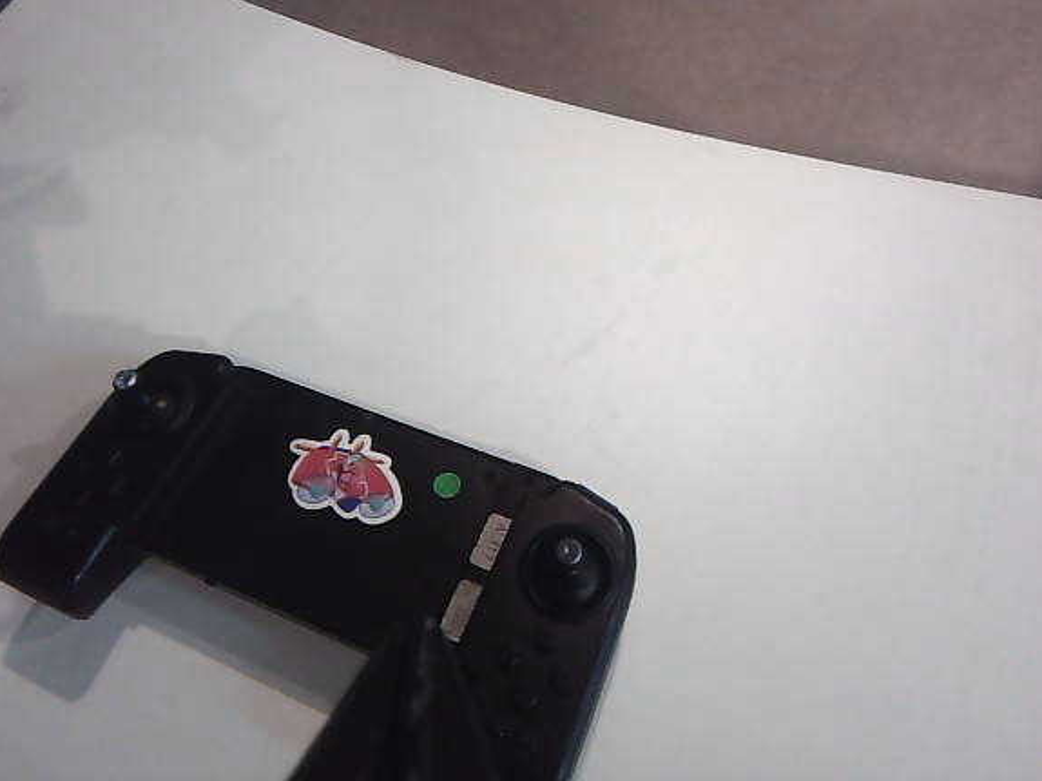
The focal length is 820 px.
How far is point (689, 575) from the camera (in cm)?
29.7
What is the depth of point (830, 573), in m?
0.291
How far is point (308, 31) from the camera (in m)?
0.459
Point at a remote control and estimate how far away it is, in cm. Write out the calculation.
Position in the image: (359, 522)
Opposite edges: (66, 454), (609, 656)
Span in the image = √((609 - 66)² + (656 - 454)²) = 579 px
True span ≈ 20.9 cm
Distance = focal length × true span / span in the image = 820 × 20.9 / 579 = 29.6 cm
